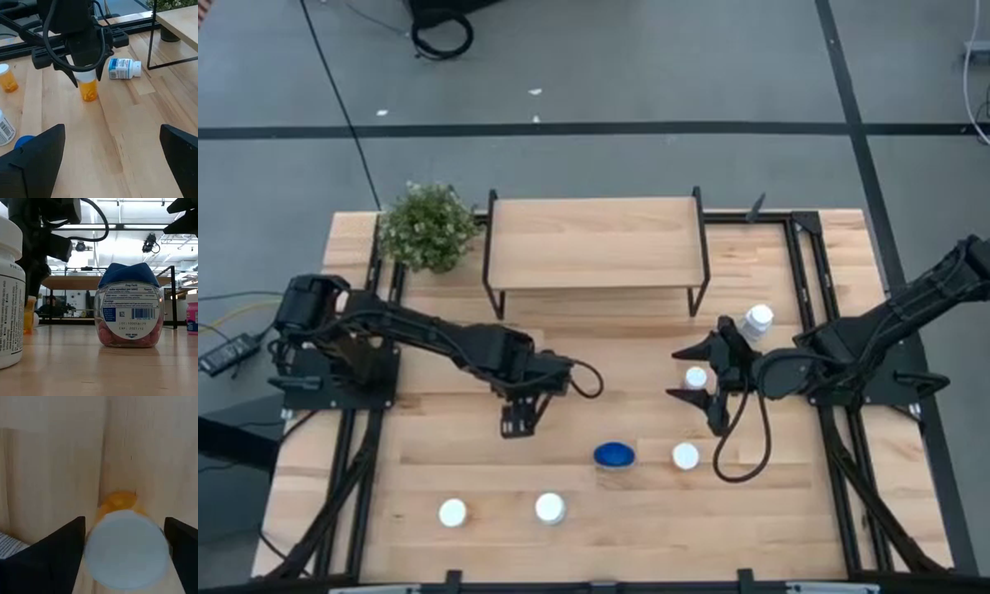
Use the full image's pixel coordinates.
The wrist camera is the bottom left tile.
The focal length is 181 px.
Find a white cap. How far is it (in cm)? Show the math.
Pixel: (125, 549)
Edges: (91, 534), (165, 571)
Size in the image = √((165 − 91)² + (571 − 534)²) = 83 px
Physical size ≈ 4.3 cm
Depth = focal length × physical size ÷ size in the image = 181 × 4.3 ÷ 83 = 9.4 cm
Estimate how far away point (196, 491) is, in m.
0.15
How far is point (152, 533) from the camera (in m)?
0.09
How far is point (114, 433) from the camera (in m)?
0.14
